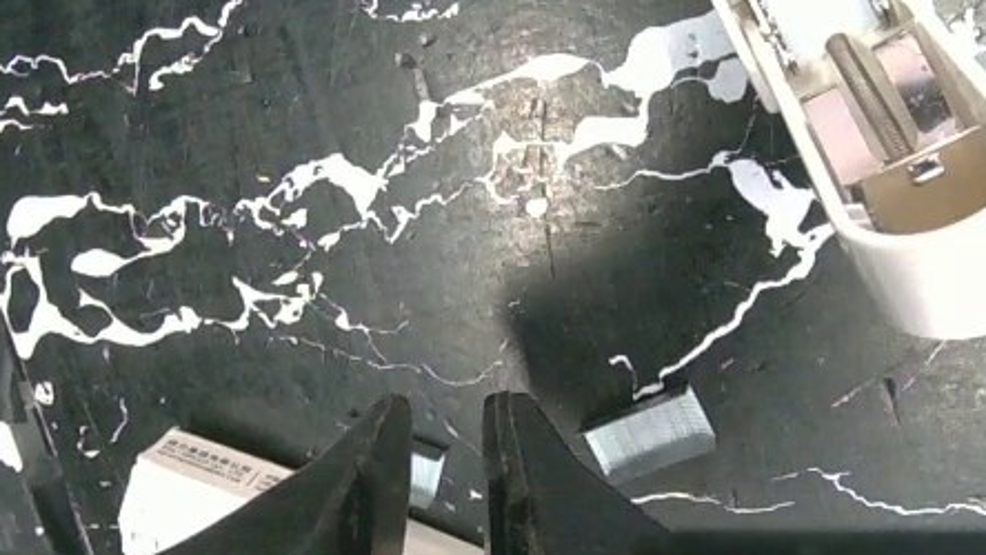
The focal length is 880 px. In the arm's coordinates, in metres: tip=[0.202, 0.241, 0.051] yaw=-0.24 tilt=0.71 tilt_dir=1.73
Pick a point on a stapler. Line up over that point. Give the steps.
Stapler: pixel (940, 185)
Where the gripper would land: (507, 350)
Offset right in the picture ~ 0.067 m
Offset up in the picture ~ 0.043 m
Picture right, in the arm's axes = (cos(yaw), sin(yaw)) = (cos(-0.24), sin(-0.24)) = (0.971, -0.238)
Picture up, in the arm's axes = (-sin(yaw), cos(yaw)) = (0.238, 0.971)
Move = offset right * picture right + offset up * picture up = 0.067 * (0.971, -0.238) + 0.043 * (0.238, 0.971) = (0.075, 0.026) m
Goal = tip + move = (0.202, 0.241) + (0.075, 0.026) = (0.277, 0.267) m
Length of the move = sqrt(0.075**2 + 0.026**2) = 0.079 m
Lined up already (within 0.02 m)? 0.079 >= 0.02, so no
